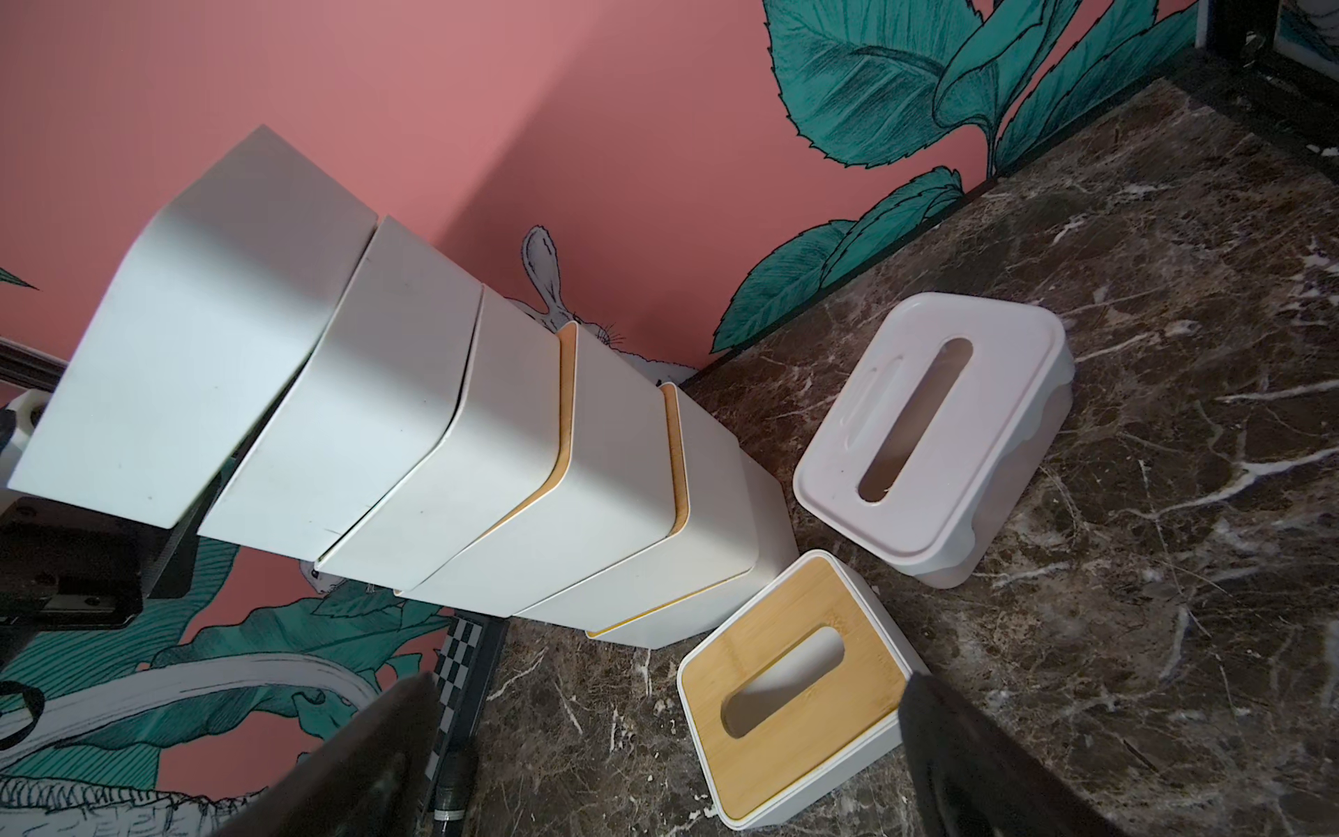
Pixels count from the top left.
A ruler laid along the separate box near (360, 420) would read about 0.19 metres.
